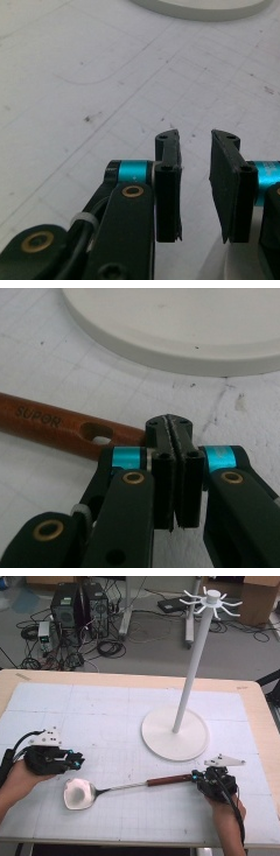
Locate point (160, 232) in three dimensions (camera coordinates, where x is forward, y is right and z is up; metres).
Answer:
(0.080, 0.007, -0.029)

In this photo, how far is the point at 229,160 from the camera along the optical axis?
79 millimetres

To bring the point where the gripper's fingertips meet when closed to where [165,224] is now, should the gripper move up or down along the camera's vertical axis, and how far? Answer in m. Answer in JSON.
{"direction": "down", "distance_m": 0.019}

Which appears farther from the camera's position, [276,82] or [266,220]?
[276,82]

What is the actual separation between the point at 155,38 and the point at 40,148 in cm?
14.0

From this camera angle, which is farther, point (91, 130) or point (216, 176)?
point (91, 130)

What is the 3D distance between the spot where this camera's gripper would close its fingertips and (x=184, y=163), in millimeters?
55

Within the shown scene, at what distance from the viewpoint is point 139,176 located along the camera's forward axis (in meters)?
0.083

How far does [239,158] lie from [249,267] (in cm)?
7.1

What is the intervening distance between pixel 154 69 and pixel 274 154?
0.116 meters

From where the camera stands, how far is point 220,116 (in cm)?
18.6

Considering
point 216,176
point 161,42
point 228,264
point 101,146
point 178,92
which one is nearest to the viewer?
point 216,176

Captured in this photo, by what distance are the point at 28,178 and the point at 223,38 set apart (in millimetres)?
206

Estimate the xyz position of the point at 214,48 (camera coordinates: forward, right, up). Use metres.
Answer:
(0.228, 0.069, 0.085)

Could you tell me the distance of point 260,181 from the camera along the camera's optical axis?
0.246 feet

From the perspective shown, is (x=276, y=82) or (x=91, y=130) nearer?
(x=91, y=130)

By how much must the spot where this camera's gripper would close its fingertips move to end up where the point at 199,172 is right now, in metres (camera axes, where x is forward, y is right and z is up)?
(0.050, 0.016, -0.013)

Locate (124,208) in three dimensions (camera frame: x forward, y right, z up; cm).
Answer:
(6.5, -0.4, -1.7)

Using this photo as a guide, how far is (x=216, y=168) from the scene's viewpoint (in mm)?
94

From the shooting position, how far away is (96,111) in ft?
0.620

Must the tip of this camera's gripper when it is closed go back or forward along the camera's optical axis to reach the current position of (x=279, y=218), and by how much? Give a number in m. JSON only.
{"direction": "back", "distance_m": 0.053}

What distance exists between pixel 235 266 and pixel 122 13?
0.240 m

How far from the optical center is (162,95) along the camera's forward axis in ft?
0.647

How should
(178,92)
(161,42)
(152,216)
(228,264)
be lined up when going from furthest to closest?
(161,42) → (178,92) → (228,264) → (152,216)

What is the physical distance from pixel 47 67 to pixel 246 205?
19.2cm

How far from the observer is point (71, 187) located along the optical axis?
158 mm

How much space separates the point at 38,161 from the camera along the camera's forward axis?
167mm
